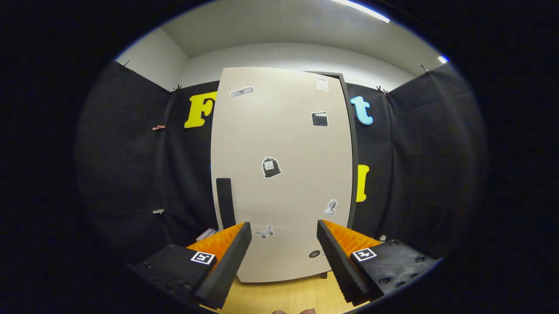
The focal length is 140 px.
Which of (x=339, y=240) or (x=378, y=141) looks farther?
(x=378, y=141)

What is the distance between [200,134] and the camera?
2.462 feet

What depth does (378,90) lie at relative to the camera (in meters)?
0.982

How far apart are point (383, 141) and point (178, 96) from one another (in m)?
1.674

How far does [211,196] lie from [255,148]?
611 mm

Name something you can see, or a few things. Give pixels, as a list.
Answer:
- wood floor (284, 296)

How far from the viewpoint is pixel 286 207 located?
0.312 metres

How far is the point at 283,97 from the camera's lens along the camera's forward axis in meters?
0.316

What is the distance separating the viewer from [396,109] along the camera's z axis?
87.6 centimetres

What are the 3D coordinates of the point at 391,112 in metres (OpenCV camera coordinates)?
(0.976, -0.520, 0.949)

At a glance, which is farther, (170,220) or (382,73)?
(382,73)

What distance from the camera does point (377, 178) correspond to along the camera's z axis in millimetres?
940

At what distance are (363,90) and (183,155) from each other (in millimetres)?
1512

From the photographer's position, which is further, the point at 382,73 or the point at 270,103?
the point at 382,73

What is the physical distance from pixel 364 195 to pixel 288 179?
89.9cm

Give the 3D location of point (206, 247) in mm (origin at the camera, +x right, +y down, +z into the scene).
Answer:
(-61, 77, 81)

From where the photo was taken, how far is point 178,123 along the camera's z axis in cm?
73.9

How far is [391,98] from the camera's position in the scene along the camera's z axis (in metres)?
0.917
